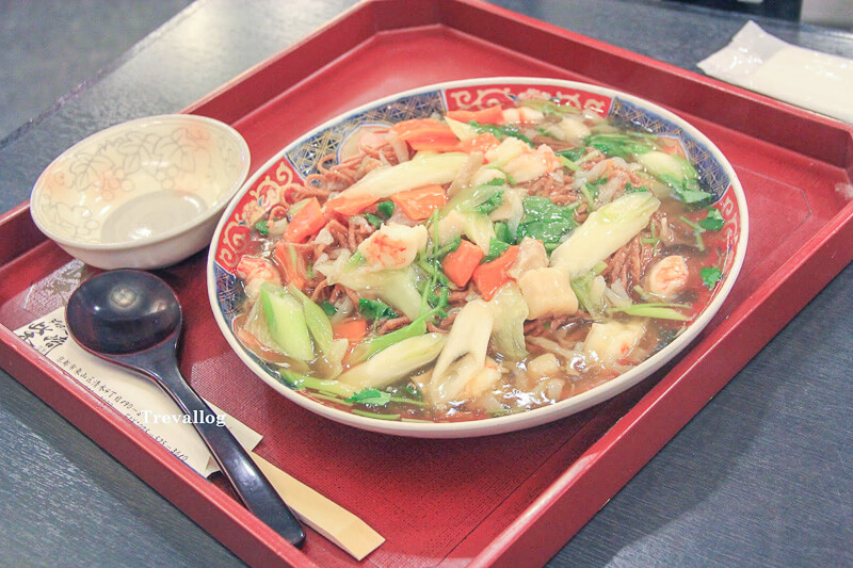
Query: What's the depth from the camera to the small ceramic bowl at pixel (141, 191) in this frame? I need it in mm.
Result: ~590 mm
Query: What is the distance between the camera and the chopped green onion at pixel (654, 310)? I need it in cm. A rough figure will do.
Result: ~46 cm
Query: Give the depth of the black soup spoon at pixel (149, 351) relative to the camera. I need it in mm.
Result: ~491 mm
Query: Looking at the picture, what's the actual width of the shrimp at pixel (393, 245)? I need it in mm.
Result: ~20 mm
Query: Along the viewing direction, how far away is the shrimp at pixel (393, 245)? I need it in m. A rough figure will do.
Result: ~0.47 m
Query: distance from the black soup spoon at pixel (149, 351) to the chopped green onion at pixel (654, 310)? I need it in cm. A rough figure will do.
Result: ~23 cm
